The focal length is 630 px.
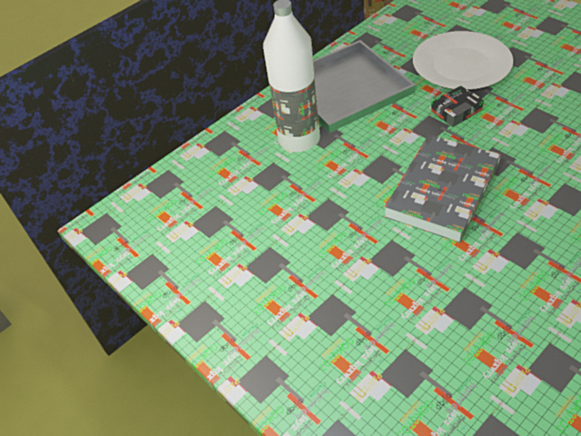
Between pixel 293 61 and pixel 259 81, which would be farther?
pixel 259 81

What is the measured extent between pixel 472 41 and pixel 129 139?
904 millimetres

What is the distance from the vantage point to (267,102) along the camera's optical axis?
1.422 meters

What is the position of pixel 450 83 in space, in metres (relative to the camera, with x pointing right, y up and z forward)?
(0.350, 0.295, 1.380)

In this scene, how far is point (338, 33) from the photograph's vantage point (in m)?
2.091

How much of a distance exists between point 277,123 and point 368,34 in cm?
43.5

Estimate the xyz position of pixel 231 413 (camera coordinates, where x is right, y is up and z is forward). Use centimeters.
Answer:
(-18.0, -59.2, 190.8)

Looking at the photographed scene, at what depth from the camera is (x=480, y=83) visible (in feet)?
4.487

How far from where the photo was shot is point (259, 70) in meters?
1.909

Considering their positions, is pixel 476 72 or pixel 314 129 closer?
pixel 314 129

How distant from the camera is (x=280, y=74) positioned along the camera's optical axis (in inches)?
45.75

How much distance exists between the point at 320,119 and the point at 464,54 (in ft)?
1.287

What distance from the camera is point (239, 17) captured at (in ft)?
5.727

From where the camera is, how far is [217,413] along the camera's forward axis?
1.913 metres

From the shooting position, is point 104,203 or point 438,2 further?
point 438,2

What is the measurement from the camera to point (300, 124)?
1252mm

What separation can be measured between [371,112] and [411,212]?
0.318 metres

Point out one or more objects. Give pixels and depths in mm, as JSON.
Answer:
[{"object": "plate", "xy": [462, 60], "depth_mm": 1441}, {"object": "tray", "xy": [356, 84], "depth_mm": 1425}, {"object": "book", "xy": [442, 187], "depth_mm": 1160}, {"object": "bottle", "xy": [291, 81], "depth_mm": 1171}]
